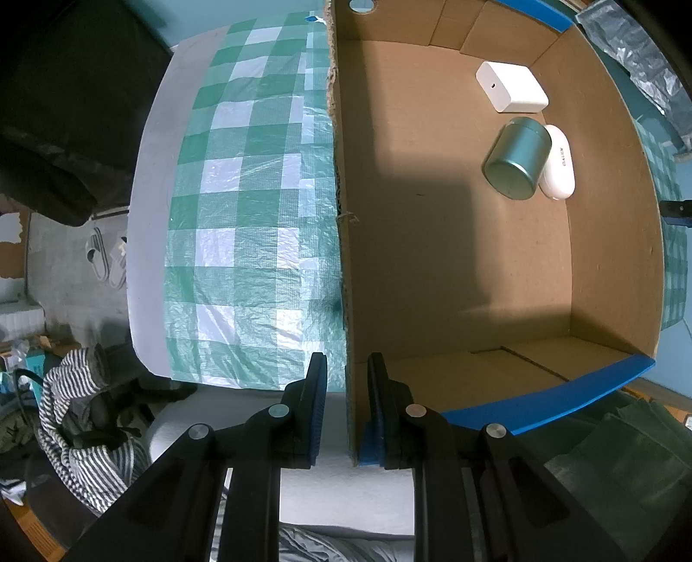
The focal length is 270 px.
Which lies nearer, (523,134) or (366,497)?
(523,134)

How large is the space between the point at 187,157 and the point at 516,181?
0.257 metres

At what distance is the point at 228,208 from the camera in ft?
0.576

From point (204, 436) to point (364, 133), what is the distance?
202 millimetres

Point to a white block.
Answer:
[513, 87]

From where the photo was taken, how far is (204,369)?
7.23 inches

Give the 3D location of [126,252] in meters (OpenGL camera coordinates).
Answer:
(-0.198, 0.035, -0.179)

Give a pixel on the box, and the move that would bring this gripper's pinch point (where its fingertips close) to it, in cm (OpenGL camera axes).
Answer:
(454, 242), offset (8.0, 6.9, -4.7)

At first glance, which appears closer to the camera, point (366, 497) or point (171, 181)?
point (171, 181)

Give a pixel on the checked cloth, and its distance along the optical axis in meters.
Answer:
(255, 225), 0.176 meters

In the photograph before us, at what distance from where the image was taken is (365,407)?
0.113 m

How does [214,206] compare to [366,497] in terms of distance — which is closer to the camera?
[214,206]

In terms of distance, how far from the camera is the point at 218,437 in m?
0.068

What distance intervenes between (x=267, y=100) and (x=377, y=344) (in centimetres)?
21.1

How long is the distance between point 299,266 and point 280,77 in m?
0.168

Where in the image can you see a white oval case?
[559,162]

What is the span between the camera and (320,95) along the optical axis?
170mm

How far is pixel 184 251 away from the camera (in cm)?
17.8

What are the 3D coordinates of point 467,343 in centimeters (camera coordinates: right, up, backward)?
(9.2, -4.0, -18.2)

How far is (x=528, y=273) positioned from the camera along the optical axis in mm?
179

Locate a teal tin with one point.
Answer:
(517, 158)

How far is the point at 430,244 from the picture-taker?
0.178 metres
